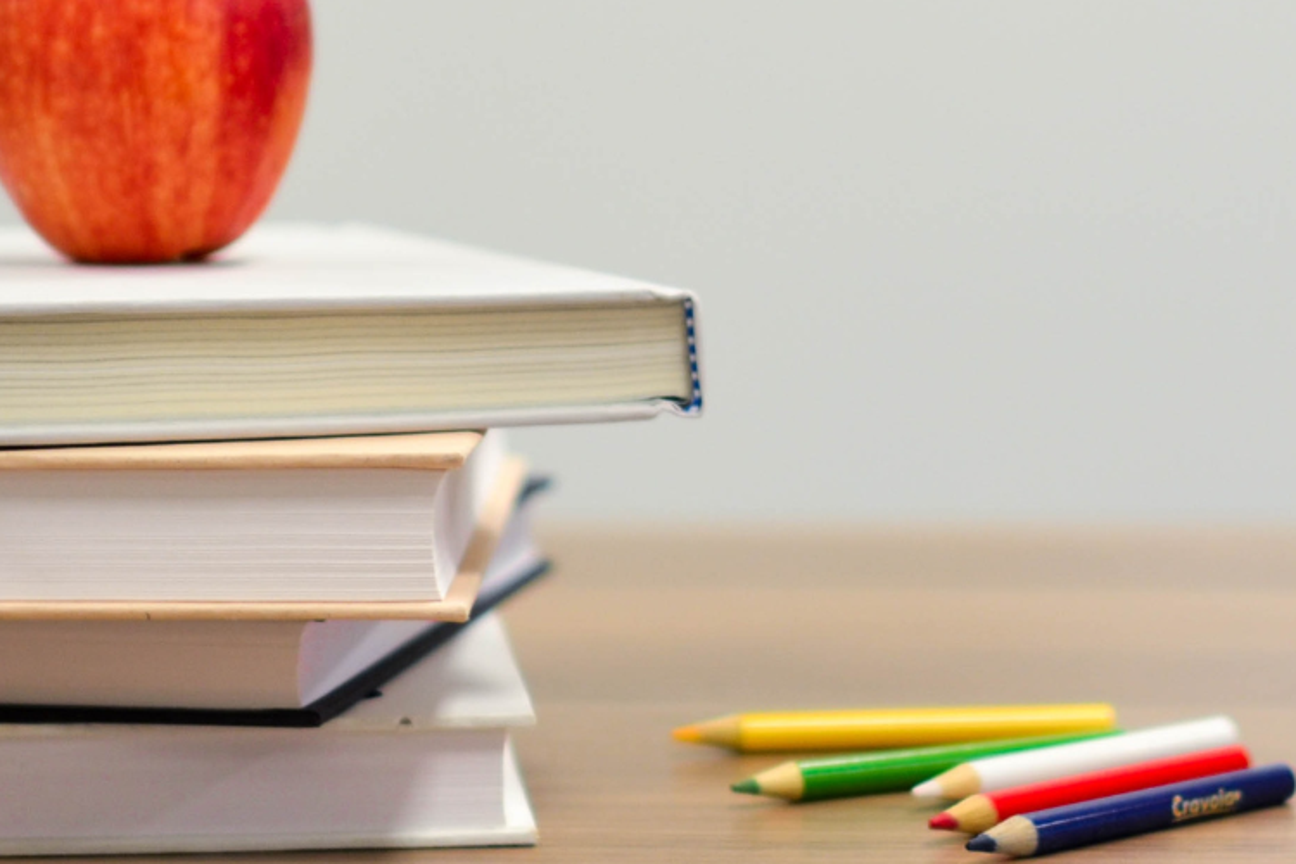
Operator: Give me the range from the camera to the red pencil at column 1084, row 788. Measure in cm. Digits only.
Robot: 44.7
Operator: Quick one: depth of the green pencil at column 882, row 769 (cm)? Digits only.
Robot: 46.3
Operator: Give the depth of the colored pencil at column 895, row 726 relative to the camera. Measure in cm. Digits only.
Robot: 48.7
Operator: Between the red pencil at column 1084, row 788 and the colored pencil at column 895, row 726, what's the distance (cm)? Digits only.
Robot: 5.2
